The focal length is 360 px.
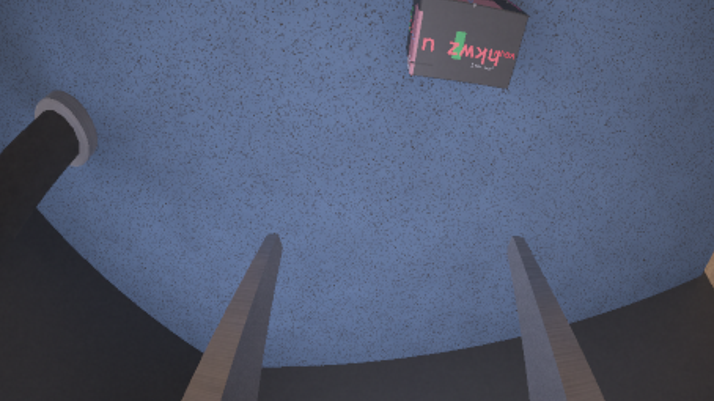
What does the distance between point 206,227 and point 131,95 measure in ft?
0.584

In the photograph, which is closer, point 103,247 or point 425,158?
point 425,158

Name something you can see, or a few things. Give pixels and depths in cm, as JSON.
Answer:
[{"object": "box", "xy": [463, 35], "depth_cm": 18.6}]

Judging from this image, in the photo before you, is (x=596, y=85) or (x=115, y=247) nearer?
(x=596, y=85)

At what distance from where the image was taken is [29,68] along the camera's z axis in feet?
0.871

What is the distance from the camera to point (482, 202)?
0.346m

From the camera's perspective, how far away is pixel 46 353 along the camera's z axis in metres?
0.384

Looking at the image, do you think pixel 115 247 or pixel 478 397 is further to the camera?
pixel 478 397

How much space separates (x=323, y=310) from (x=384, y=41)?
0.393 meters

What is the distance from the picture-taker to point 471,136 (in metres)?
0.294

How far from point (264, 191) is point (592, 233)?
1.240ft

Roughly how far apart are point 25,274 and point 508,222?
0.685m

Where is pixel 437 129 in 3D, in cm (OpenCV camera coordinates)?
(6.8, -5.9, 29.3)

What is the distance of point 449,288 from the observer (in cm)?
45.6

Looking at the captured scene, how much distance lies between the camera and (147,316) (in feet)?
1.994

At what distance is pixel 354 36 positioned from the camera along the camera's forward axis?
0.800ft

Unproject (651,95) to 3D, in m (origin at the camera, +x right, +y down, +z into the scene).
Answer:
(0.268, -0.092, 0.241)

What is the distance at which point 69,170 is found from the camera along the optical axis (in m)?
0.364
